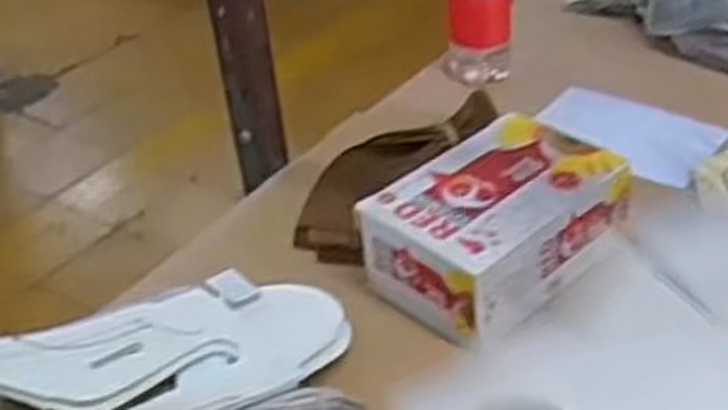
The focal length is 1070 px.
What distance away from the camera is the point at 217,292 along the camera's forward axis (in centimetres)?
72.9

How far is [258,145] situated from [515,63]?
0.266m

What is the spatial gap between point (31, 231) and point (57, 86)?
0.543 metres

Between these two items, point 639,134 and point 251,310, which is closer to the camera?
point 251,310

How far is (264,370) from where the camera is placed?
25.95 inches

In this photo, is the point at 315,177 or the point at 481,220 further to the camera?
the point at 315,177

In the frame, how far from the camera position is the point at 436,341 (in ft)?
2.206

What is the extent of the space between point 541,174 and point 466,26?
0.270m

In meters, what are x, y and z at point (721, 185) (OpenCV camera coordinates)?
(0.260, -0.015, 0.760)

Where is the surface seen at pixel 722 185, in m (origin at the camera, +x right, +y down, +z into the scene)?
(0.261, -0.015, 0.759)

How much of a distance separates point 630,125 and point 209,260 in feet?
1.172

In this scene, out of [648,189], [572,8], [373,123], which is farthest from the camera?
[572,8]

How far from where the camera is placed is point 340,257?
0.753 m

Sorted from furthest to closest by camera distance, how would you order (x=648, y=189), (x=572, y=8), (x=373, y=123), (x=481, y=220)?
1. (x=572, y=8)
2. (x=373, y=123)
3. (x=648, y=189)
4. (x=481, y=220)

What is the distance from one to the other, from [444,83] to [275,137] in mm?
187

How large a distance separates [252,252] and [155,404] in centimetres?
15.9

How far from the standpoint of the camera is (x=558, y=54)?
973 millimetres

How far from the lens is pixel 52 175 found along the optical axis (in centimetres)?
232.4

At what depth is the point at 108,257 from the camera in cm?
188.7

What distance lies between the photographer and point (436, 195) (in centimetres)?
69.0

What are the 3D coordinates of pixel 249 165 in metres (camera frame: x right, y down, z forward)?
(-0.087, -0.031, 0.840)

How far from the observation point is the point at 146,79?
2420 millimetres

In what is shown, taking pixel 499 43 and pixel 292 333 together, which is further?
pixel 499 43
